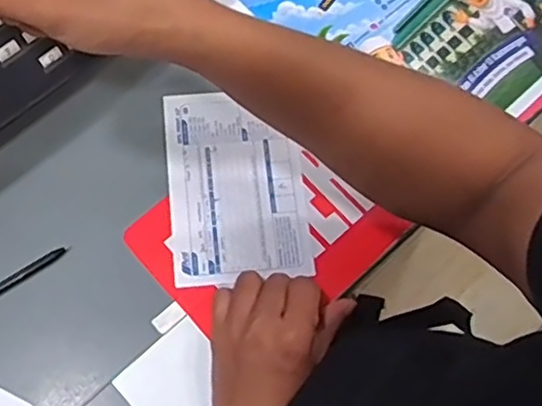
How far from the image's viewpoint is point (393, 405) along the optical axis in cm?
35.3

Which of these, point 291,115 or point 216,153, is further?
point 216,153

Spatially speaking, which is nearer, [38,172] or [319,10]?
[38,172]

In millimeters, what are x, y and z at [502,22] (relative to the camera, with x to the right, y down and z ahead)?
(205, -160, 583)

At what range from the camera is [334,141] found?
0.391 meters

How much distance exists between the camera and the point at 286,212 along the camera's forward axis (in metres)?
0.509

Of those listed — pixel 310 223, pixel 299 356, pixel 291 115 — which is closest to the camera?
pixel 291 115

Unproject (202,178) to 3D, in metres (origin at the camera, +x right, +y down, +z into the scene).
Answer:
(-0.055, -0.020, 0.512)

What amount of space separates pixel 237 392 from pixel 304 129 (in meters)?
0.181

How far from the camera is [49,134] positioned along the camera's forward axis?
515 millimetres

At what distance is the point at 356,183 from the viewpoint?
0.421m

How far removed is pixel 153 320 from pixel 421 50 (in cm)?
32.2

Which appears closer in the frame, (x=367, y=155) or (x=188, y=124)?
(x=367, y=155)

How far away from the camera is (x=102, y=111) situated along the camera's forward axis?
0.526 m

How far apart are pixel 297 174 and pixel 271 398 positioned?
0.182m

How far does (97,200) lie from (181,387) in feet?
0.520

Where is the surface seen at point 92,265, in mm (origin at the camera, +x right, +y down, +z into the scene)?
(-136, 48, 480)

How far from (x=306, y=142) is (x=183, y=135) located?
154 millimetres

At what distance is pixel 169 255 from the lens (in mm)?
489

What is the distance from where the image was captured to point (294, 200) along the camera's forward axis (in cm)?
51.3

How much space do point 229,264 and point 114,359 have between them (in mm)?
110

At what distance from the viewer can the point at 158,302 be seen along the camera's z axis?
0.478 meters

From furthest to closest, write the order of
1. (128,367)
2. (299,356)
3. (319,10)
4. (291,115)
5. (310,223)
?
1. (319,10)
2. (310,223)
3. (128,367)
4. (299,356)
5. (291,115)
